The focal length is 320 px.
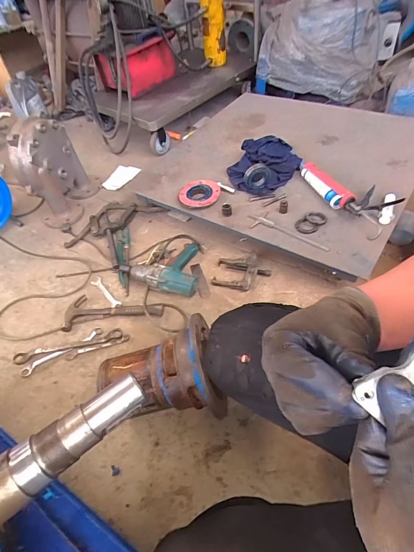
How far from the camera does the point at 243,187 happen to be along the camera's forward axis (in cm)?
117.7

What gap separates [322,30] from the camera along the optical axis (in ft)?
5.070

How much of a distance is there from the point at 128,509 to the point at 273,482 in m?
0.321

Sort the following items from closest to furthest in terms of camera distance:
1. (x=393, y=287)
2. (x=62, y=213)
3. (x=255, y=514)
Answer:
(x=393, y=287) < (x=255, y=514) < (x=62, y=213)

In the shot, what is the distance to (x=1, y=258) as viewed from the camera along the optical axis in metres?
1.234

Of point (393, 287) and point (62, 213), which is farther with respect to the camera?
point (62, 213)

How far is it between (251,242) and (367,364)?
92.7 cm

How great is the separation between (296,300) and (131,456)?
24.74 inches

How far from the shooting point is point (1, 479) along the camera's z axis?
31.5 centimetres

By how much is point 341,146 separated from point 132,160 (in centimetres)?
98.4

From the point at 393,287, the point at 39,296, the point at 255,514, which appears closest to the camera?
the point at 393,287

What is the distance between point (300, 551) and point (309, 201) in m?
0.970

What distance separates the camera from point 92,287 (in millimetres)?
1091

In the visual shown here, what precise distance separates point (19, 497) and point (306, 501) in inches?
22.83

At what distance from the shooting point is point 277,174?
1.190 m

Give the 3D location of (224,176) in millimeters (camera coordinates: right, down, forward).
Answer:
(69, -394, 1252)

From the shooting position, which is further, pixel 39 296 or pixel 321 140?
pixel 321 140

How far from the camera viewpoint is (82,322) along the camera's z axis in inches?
39.29

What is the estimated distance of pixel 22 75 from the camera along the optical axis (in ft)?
5.813

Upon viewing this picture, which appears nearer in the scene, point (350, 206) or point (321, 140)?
point (350, 206)

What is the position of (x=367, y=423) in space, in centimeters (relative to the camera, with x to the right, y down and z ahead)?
(10.3, 9.4, 20.3)

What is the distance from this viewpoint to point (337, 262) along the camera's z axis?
0.936m

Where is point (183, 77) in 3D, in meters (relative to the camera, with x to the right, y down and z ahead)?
(-0.128, -1.074, 1.709)
